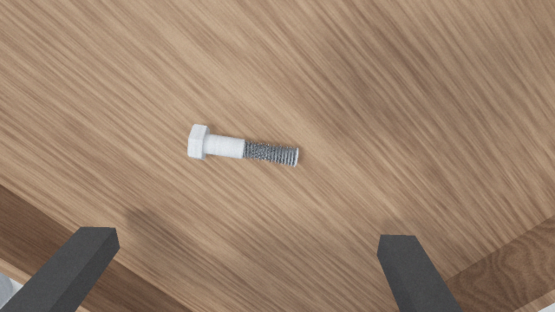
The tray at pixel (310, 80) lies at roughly 11.7 cm from the camera.
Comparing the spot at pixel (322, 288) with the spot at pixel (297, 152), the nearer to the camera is the spot at pixel (297, 152).
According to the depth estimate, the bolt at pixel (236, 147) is 11.7 cm from the camera.
